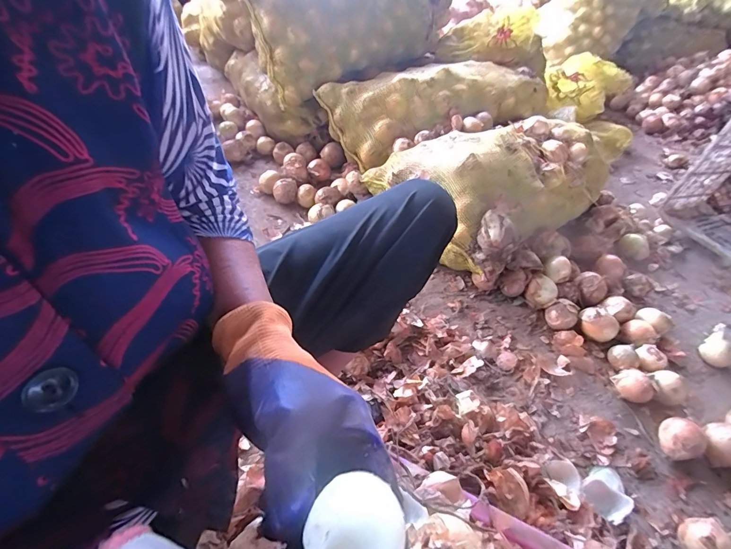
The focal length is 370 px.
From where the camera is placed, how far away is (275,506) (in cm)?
19.8

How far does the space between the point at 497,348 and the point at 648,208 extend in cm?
79.8

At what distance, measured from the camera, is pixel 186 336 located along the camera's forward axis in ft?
0.912

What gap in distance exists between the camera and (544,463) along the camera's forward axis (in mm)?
605

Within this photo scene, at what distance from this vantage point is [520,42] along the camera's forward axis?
4.281ft

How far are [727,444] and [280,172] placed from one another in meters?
1.157

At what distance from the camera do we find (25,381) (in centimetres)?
17.9

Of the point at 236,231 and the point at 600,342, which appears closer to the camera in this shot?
the point at 236,231

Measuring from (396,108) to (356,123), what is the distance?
11.9 centimetres

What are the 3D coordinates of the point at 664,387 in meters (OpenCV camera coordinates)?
(0.562, 0.212, 0.702)

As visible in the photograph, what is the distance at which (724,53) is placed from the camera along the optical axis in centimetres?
172.1

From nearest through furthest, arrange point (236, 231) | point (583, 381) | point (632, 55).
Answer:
1. point (236, 231)
2. point (583, 381)
3. point (632, 55)

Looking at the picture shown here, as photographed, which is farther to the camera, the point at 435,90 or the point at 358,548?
the point at 435,90

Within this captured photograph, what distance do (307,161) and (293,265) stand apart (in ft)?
2.765

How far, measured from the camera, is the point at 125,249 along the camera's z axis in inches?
8.09

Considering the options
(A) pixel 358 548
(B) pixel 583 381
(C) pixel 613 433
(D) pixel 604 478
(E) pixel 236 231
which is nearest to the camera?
(A) pixel 358 548

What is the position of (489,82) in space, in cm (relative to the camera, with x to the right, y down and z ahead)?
(36.2, -55.9, 108.7)

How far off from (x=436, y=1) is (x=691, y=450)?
1390 mm

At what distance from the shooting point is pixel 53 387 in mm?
189

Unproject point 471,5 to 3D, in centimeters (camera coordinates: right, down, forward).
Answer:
(60.3, -153.1, 212.9)

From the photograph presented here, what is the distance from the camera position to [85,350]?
7.90 inches

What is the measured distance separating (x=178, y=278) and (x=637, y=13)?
7.888 feet
